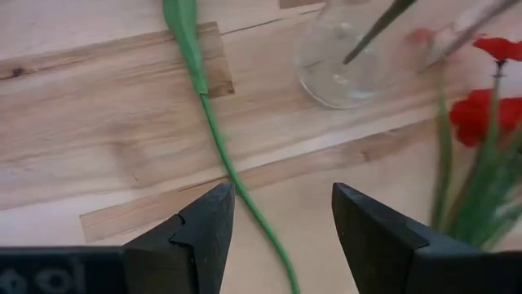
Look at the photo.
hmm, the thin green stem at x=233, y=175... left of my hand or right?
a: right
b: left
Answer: b: left
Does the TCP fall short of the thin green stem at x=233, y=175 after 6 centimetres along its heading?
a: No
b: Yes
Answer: a: No
